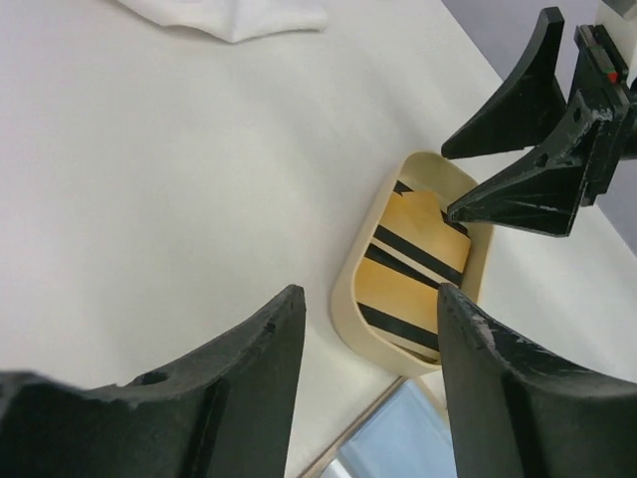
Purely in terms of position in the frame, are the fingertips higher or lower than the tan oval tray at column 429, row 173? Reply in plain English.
In the frame, the fingertips appear lower than the tan oval tray at column 429, row 173.

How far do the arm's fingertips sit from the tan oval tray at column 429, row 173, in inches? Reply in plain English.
It measures 10.4 in.

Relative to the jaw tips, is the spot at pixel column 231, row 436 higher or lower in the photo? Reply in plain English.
The spot at pixel column 231, row 436 is lower in the photo.

